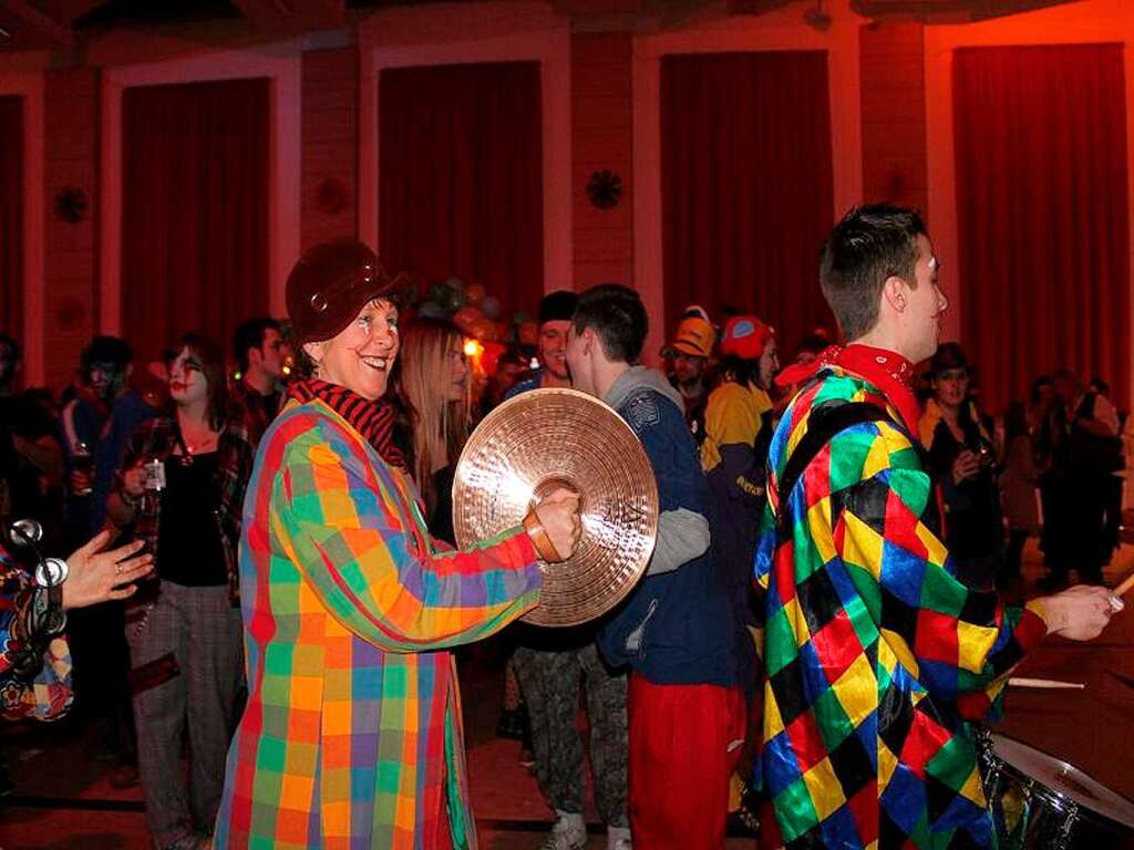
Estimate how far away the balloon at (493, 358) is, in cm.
860.9
